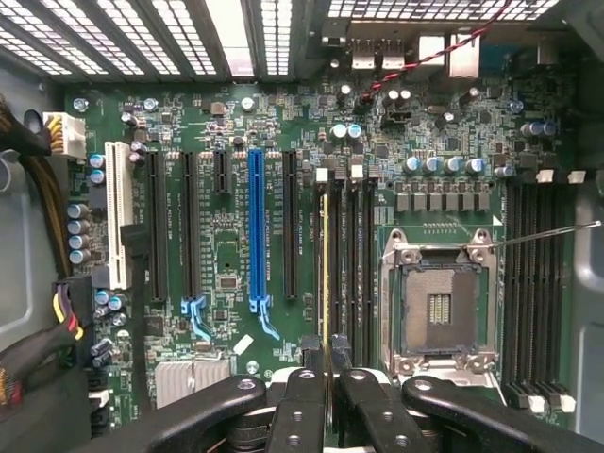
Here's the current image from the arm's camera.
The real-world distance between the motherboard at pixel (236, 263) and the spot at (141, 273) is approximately 56 millimeters.
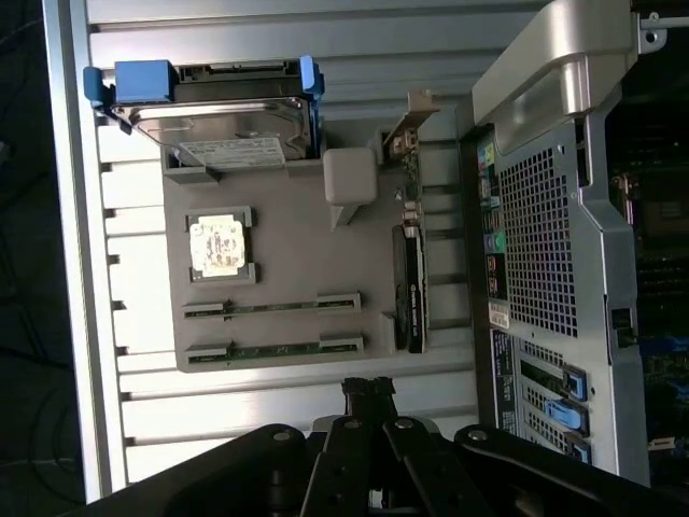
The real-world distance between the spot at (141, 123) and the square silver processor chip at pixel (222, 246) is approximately 135 millimeters.
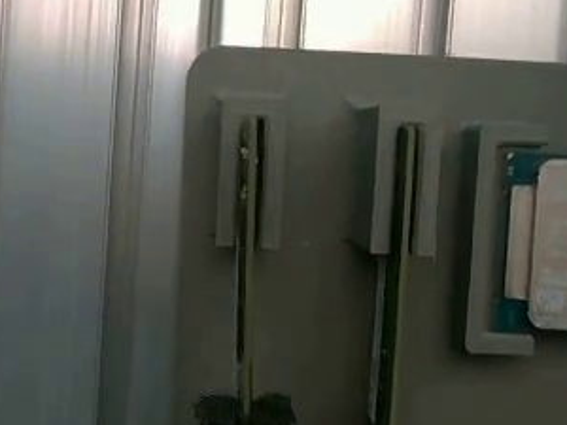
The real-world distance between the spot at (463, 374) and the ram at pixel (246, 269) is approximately 68 millimeters.
